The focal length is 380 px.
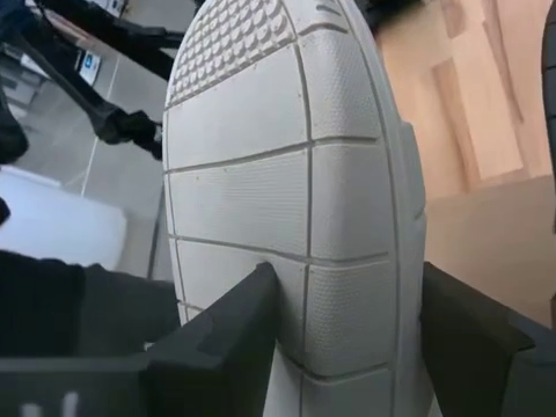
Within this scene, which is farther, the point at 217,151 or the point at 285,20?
the point at 217,151

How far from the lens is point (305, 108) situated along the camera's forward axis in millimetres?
88

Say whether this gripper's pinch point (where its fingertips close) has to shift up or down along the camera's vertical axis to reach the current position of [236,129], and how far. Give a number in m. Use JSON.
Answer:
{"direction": "up", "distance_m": 0.044}

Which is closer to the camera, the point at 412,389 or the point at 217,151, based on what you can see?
the point at 412,389

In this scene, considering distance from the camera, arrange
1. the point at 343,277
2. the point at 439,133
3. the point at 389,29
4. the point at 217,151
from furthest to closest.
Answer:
the point at 389,29 > the point at 439,133 > the point at 217,151 > the point at 343,277

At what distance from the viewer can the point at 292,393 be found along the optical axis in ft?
0.306

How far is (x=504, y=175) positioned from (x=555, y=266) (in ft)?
0.357

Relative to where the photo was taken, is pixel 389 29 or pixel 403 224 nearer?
pixel 403 224

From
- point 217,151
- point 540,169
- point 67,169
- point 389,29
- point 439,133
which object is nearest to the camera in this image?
point 217,151

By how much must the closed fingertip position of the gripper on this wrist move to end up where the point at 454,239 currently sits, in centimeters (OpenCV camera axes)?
(17.4, 1.5, 29.0)

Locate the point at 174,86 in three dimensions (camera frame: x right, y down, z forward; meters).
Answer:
(-0.044, -0.053, 0.167)

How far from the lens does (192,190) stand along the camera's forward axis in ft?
0.489

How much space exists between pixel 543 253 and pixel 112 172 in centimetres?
329.0

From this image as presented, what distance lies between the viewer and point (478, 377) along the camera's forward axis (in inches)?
2.59

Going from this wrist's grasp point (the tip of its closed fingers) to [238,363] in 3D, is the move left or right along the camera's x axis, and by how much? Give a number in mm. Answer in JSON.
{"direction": "left", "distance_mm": 28}

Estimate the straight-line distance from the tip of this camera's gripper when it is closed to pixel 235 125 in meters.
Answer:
0.057

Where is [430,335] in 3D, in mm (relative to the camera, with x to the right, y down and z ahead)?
(36, 30, 86)

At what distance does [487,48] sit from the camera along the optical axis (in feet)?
1.465

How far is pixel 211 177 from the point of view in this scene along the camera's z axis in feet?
0.441

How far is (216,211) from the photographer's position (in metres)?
0.132

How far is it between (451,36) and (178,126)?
18.77 inches

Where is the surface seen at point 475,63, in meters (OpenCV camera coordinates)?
(0.249, -0.184, 0.452)

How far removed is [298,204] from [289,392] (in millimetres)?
47

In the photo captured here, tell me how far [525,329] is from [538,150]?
0.384 metres

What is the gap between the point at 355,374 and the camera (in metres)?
0.085

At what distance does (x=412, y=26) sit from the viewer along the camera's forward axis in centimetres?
55.3

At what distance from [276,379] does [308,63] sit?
8.0cm
